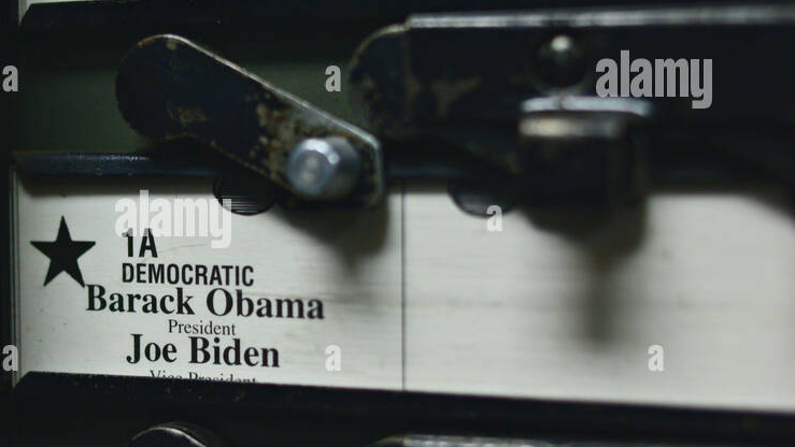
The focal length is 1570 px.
[request] How far away does the printed ballot label @ (206, 288) sit from the point where this was shot?
[reply] Approximately 7.0 inches.
[request] Camera-to-metal voting lever @ (246, 121) range?
[reply] 6.7 inches, roughly.
[request] The surface at (765, 220) — depth?
[reply] Approximately 6.3 inches.
[request] Depth to the surface at (324, 279), please.
[reply] 6.8 inches.
[request] how far away is the printed ballot label @ (206, 288) from the surface at (342, 83)
[reply] Straight line: 1.1 inches.
